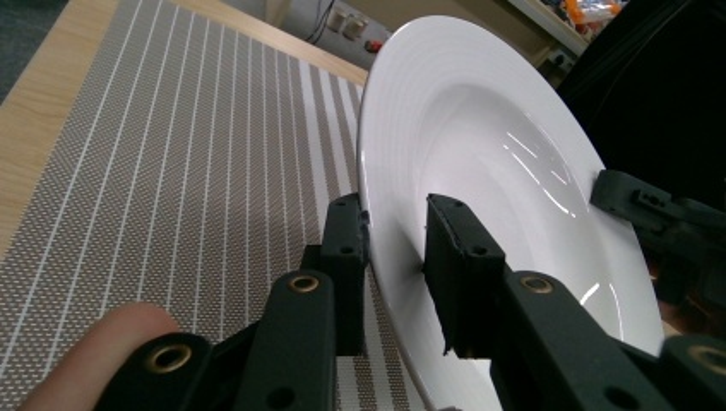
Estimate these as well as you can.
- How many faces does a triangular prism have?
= Five faces
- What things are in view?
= A white plate, a striped woven placemat, a wooden table, black gripper jaws and a fingertip are in view.
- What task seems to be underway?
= Gripping and moving a plate
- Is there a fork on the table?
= No, none is visible
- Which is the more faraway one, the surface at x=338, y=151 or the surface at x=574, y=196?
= surface at x=338, y=151
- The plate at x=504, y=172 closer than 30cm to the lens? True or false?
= True
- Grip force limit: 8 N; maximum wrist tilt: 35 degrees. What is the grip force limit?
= The grip force limit is 8 N.
